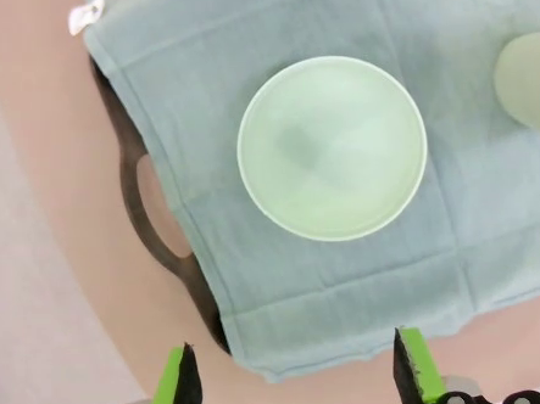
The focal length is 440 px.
the green bowl at (333,149) width: 0.115 m.
the green bowl at (333,149) observed depth: 0.305 m.
